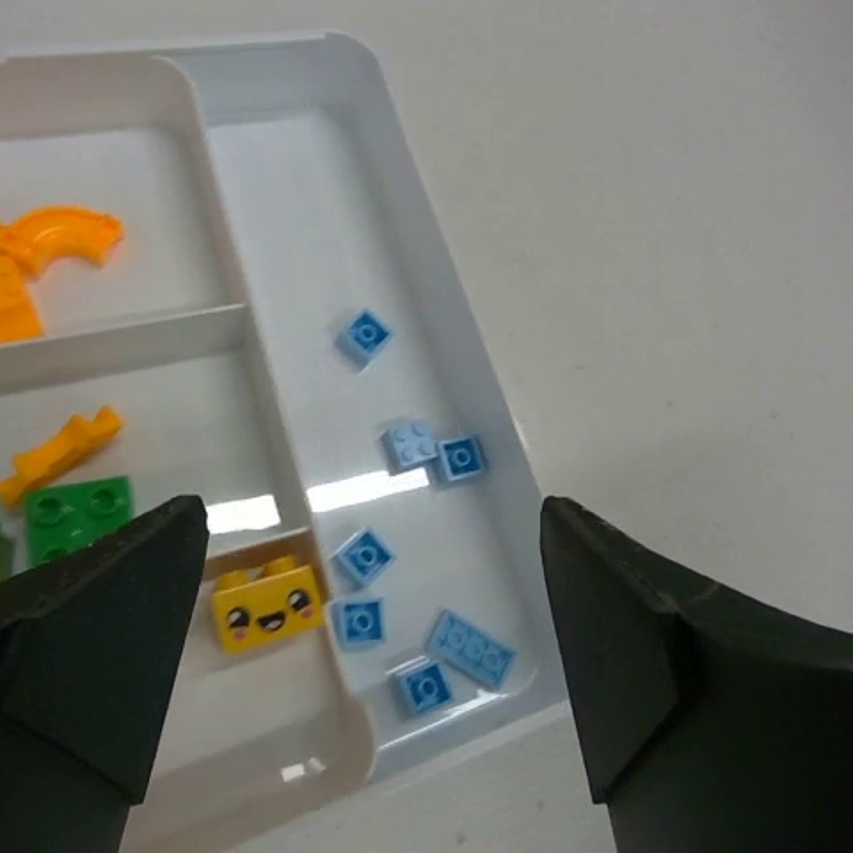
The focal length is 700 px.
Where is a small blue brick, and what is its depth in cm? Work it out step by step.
Position in the image: (459, 640)
Endpoints: (434, 629), (508, 671)
Size in pixels = √((508 − 434)² + (671 − 629)²) = 85 px
Actual size ≈ 3.3 cm
Depth = focal length × actual size / size in pixels = 700 × 3.3 / 85 = 27.2 cm
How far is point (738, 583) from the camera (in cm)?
30.4
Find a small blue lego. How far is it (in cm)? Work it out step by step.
Position in the image: (363, 558)
Endpoints: (346, 574), (380, 540)
Size in pixels = √((380 − 346)² + (574 − 540)²) = 48 px
Actual size ≈ 1.8 cm
Depth = focal length × actual size / size in pixels = 700 × 1.8 / 48 = 26.2 cm
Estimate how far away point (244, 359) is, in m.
0.261
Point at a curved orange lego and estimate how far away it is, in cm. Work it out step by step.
Position in the image: (47, 235)
Endpoints: (1, 248), (120, 228)
Size in pixels = √((120 − 1)² + (248 − 228)²) = 121 px
Actual size ≈ 4.0 cm
Depth = focal length × actual size / size in pixels = 700 × 4.0 / 121 = 23.1 cm
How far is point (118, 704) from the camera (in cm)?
10.4
